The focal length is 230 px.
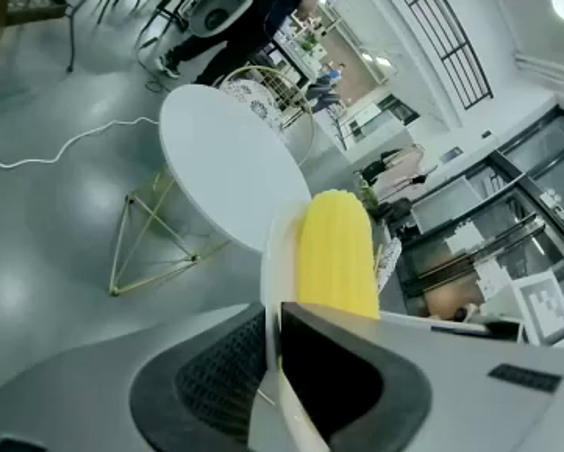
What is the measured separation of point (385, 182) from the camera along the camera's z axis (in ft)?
14.900

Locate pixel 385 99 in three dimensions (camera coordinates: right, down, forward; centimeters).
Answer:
(273.7, -321.3, 533.4)

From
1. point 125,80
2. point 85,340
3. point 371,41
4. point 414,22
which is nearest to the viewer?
point 85,340

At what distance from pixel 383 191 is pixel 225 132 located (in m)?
4.538

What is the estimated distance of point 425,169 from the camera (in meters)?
4.359

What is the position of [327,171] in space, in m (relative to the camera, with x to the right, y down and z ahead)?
(0.755, -0.892, 3.786)

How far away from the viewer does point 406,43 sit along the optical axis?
3.446m

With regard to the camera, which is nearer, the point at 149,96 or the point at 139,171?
the point at 139,171

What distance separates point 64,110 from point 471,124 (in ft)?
20.524

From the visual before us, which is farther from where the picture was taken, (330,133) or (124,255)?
(330,133)

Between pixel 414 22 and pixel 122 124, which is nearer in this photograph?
pixel 122 124

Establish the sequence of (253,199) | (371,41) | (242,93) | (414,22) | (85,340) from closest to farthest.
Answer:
(253,199), (85,340), (242,93), (414,22), (371,41)

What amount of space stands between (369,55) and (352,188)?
343.5 centimetres

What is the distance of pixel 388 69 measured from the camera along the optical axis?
4.795 m

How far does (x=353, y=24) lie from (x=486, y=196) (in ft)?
15.403

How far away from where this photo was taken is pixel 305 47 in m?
2.183

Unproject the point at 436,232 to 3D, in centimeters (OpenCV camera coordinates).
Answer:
(276.3, 17.7, 387.4)

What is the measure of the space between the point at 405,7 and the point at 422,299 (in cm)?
514.7

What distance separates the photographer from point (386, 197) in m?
4.469

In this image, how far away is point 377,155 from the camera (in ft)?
16.627

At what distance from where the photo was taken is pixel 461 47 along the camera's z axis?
11.001ft

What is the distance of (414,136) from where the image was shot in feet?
16.466

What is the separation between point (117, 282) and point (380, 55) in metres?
6.476
